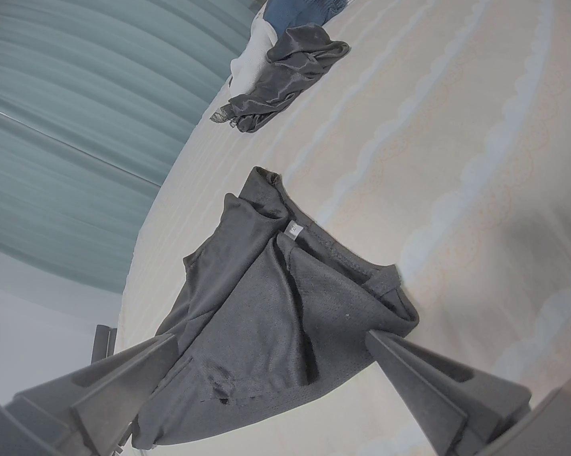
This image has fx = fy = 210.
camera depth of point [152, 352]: 0.063 m
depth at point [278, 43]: 0.264 m
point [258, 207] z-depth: 0.227 m
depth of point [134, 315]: 0.584 m
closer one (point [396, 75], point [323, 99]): point [396, 75]
